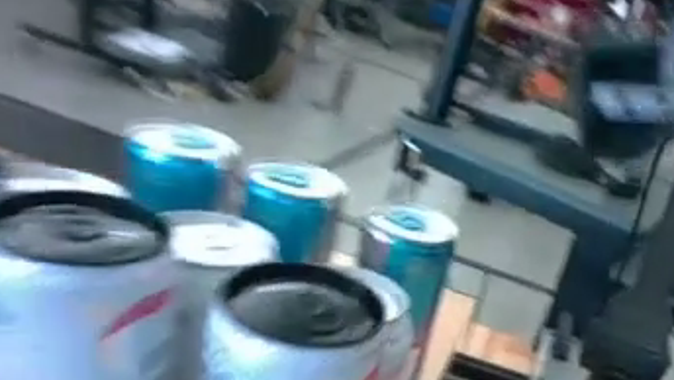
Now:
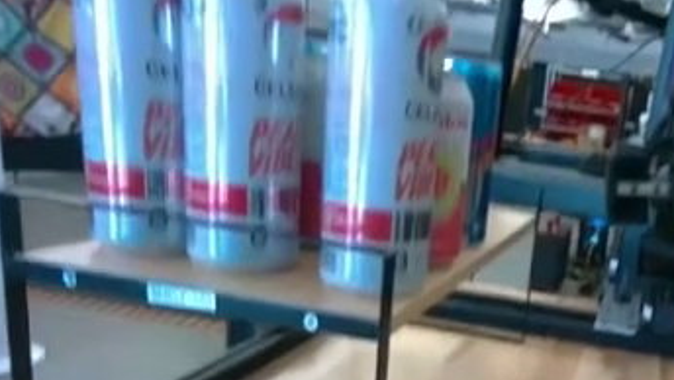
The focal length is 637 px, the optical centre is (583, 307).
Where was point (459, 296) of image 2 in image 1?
hidden
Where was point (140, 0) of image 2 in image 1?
out of view
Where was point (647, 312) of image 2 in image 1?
out of view
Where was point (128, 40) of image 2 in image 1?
out of view
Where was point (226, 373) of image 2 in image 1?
out of view
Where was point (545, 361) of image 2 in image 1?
out of view
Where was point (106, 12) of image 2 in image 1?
out of view
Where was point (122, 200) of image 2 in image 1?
out of view
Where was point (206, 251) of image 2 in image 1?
out of view
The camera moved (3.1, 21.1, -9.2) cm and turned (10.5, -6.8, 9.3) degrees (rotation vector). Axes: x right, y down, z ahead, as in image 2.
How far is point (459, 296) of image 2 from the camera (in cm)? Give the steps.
Match in image 1: hidden, so can't triangulate
Depth: about 79.3 cm
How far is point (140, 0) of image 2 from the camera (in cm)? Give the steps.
Match in image 1: out of view, so can't triangulate
Depth: about 30.9 cm
